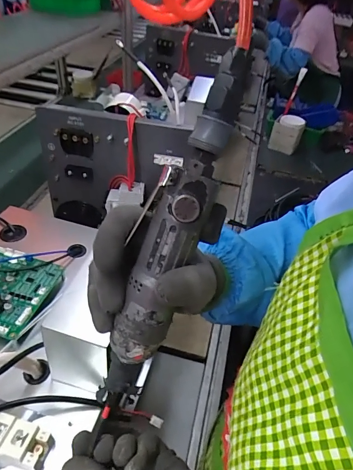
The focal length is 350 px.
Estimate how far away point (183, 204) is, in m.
0.23
